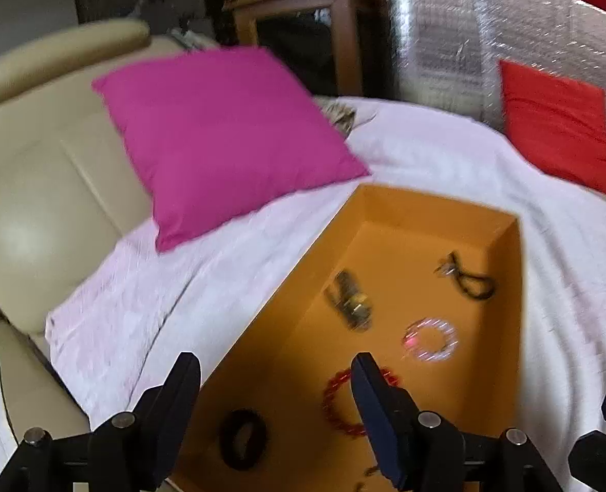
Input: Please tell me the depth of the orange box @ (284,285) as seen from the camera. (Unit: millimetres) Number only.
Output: 261
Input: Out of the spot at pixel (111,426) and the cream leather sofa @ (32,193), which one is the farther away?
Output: cream leather sofa @ (32,193)
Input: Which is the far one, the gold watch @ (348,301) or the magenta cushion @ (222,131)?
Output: magenta cushion
